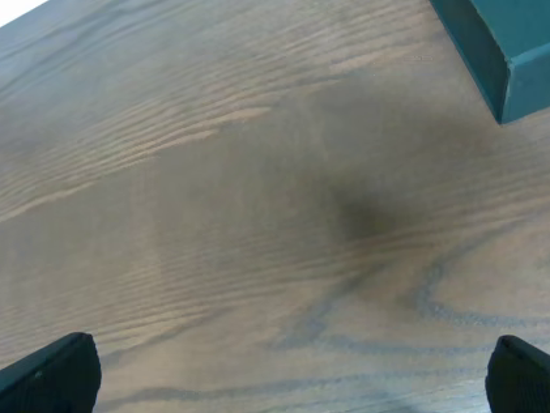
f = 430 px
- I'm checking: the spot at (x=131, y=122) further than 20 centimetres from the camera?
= yep
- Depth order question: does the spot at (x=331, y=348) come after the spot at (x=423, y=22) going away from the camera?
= nope
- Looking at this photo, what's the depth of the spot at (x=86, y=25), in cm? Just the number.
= 58.3
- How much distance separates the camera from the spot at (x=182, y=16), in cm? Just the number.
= 51.9
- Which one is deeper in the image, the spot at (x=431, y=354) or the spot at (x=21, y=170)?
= spot at (x=21, y=170)
